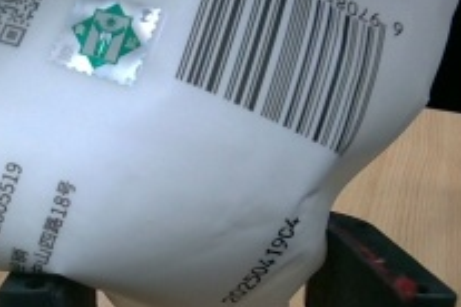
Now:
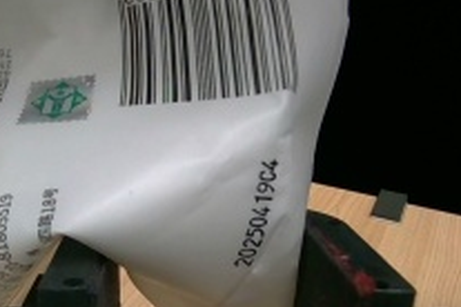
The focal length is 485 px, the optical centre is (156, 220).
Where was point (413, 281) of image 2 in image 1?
[378, 169]
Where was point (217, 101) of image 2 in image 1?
moved
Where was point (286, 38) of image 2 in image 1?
moved
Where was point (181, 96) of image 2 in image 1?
moved
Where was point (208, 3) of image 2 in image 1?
moved
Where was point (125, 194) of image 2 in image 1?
moved
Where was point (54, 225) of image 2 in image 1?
moved
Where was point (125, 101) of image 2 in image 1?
moved
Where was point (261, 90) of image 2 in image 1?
moved
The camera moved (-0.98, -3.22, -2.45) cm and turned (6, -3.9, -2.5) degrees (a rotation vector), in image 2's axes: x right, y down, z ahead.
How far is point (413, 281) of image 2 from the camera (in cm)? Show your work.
In image 1: (378, 169)
Lens distortion: small
With the camera's turn undone = (378, 169) rotated by (-6, 3.9, 2.5) degrees = (419, 230)
Shift in y = 230 − 281 = -51 px
Pixels from centre = 230 − 220 = 10 px
Depth = (focal length × move down − pixels from centre × move ahead) / shift = (485 × (-3.22) − 10 × (-2.45)) / (-51) = (-1561.7 − (-24.5)) / (-51) = -1537.2 / (-51) = 30.1 cm
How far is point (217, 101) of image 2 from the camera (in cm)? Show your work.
In image 1: it moved, so can't triangulate
Depth by eye ≈ 8.1 cm
